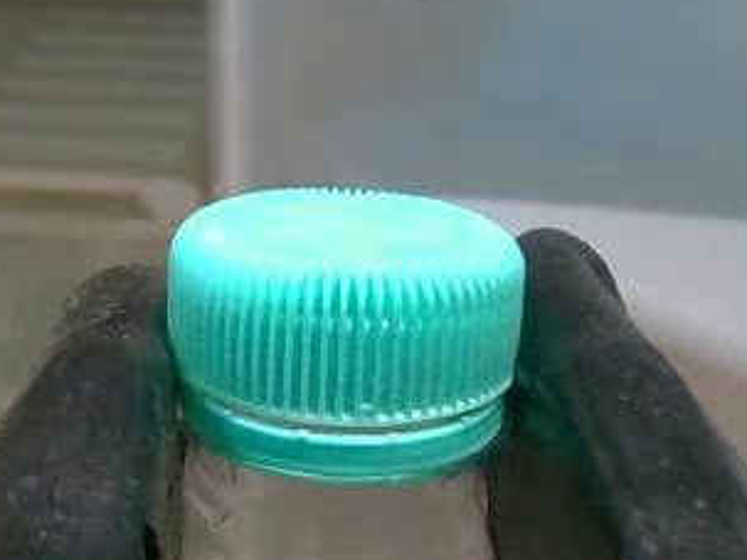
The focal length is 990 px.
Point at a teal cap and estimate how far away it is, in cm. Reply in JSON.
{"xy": [338, 317], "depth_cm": 7.2}
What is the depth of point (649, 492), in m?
0.06
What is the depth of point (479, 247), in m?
0.08
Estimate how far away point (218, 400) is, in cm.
7.7
